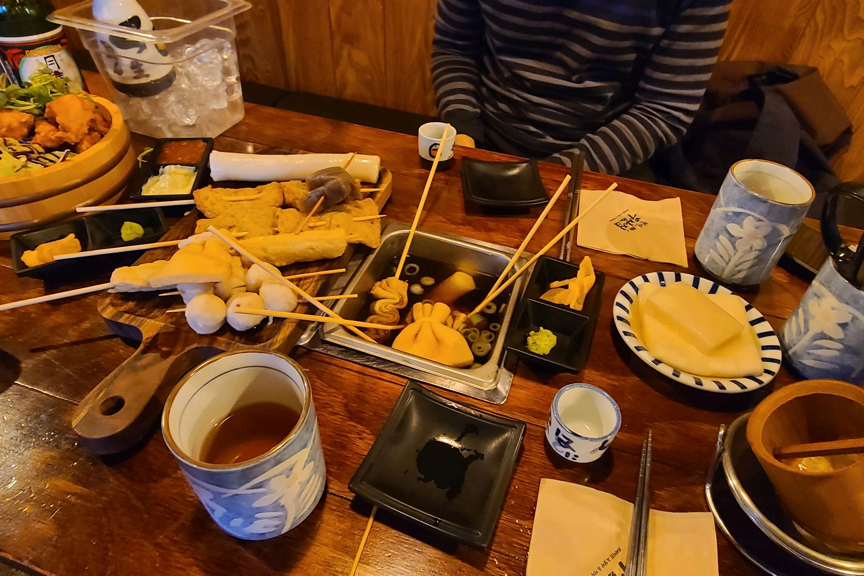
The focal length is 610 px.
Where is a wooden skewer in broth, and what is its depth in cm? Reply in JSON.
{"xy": [392, 285], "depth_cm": 52.3}
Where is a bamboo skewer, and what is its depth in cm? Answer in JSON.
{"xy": [289, 277], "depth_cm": 48.4}
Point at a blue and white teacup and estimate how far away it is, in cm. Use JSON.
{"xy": [258, 477], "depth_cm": 30.8}
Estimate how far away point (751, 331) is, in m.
0.458
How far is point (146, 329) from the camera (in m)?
0.439
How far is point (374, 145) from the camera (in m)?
0.679
